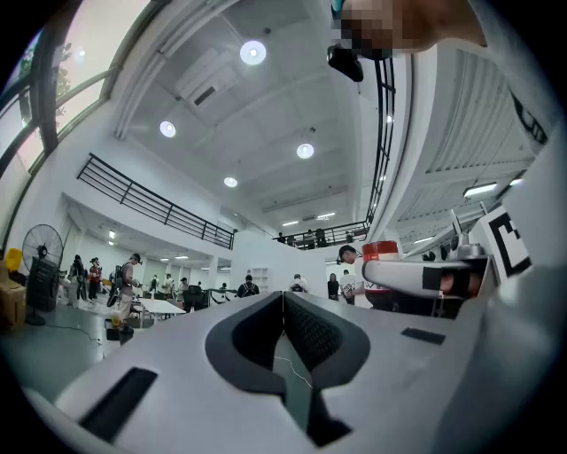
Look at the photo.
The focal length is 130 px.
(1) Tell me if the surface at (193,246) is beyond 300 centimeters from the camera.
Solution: yes
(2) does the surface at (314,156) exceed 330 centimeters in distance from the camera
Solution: yes
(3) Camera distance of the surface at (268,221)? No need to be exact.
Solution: Roughly 958 centimeters from the viewpoint.
